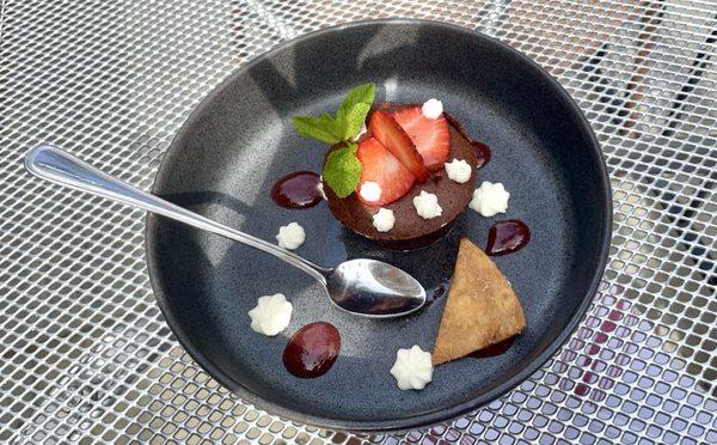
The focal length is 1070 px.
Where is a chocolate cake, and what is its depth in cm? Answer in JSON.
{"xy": [404, 205], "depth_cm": 49.2}
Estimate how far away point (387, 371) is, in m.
0.448
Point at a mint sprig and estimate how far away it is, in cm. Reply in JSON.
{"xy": [338, 134], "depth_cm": 48.9}
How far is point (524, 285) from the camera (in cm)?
46.6
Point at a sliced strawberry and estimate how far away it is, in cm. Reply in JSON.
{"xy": [397, 142], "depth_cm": 48.3}
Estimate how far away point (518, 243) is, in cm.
48.0
